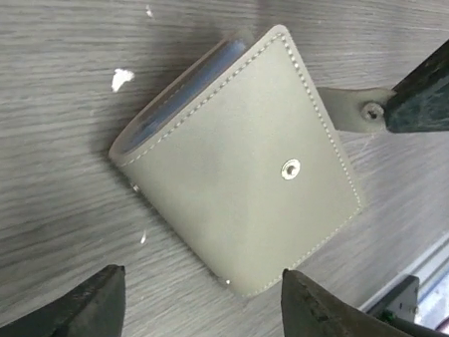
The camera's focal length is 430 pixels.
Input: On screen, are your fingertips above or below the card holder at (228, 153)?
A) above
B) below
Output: B)
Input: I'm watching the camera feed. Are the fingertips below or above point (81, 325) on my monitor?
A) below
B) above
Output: B)
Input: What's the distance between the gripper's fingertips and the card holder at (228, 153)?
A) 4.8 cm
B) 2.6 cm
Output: A)
